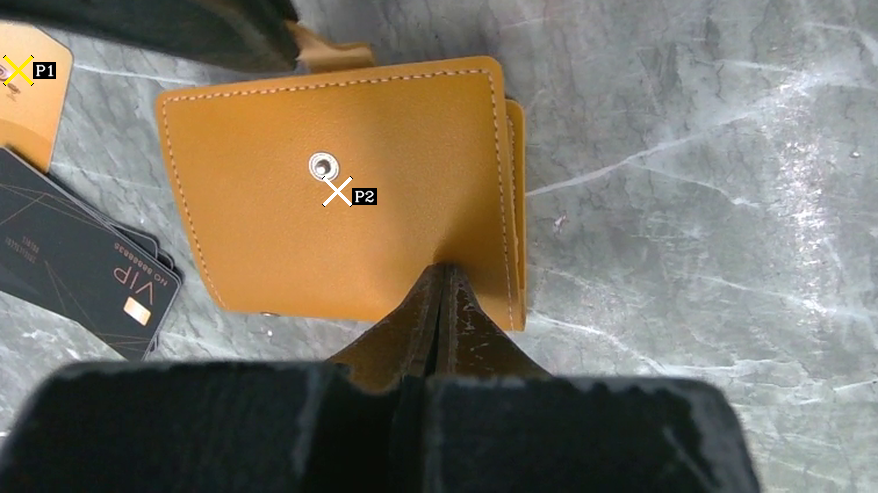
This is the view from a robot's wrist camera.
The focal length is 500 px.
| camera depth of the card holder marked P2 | 14 cm |
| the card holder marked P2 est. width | 11 cm |
